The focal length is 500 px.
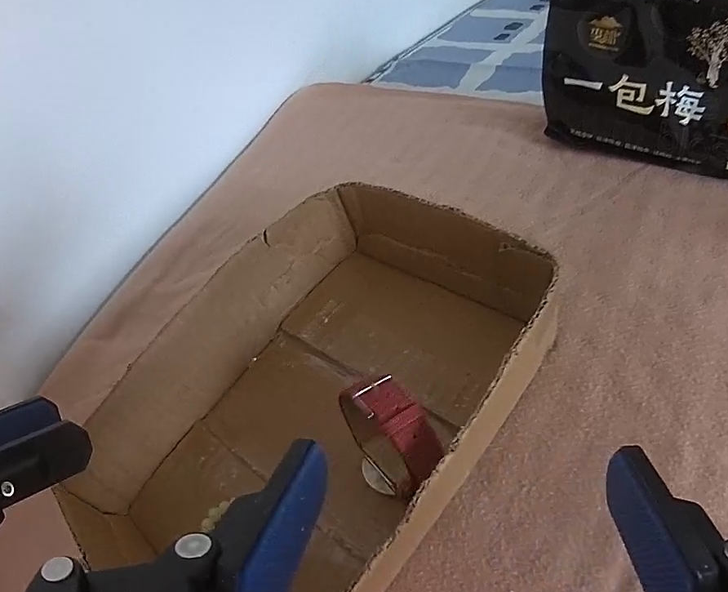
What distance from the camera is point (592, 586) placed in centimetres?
17.9

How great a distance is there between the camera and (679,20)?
10.69 inches

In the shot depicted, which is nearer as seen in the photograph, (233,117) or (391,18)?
(233,117)

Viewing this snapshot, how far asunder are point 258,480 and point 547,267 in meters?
0.191

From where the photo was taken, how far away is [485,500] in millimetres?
224

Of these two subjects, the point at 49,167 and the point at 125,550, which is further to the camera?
the point at 49,167

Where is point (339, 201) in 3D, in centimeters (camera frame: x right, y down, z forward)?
(-1.7, -6.2, 32.8)

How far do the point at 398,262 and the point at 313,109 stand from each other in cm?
26.7

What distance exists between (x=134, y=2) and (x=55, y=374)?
330 millimetres

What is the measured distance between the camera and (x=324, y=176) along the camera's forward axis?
0.445 meters

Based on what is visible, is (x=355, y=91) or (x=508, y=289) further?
(x=355, y=91)

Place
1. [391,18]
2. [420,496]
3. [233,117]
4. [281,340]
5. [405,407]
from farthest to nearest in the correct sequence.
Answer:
[391,18] → [233,117] → [281,340] → [405,407] → [420,496]

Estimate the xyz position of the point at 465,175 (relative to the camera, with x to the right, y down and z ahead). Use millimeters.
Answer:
(80, -98, 391)

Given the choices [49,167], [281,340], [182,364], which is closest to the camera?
[182,364]

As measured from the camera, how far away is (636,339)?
254mm

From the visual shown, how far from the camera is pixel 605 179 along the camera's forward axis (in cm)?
34.8

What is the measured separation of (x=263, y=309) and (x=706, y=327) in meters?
0.274

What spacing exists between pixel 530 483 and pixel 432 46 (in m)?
0.618

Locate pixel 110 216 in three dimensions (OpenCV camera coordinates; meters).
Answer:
(-0.240, -0.073, 0.422)

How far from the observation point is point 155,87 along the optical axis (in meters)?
0.417

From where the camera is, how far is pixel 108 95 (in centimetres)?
38.2

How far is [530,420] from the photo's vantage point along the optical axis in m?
0.244

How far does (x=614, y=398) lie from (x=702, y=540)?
188 mm
